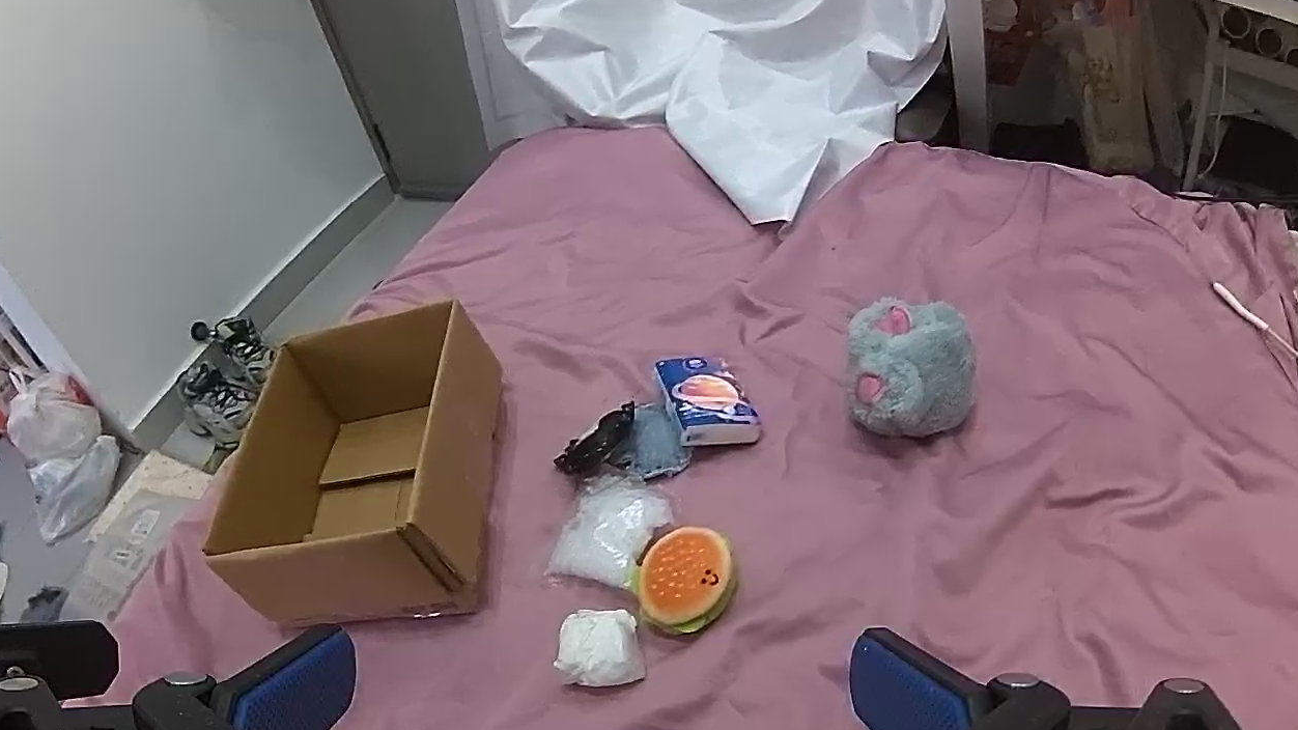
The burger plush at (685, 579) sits 39 cm from the camera.
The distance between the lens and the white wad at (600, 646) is 38 cm.
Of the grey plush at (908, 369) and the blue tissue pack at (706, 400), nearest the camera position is the grey plush.
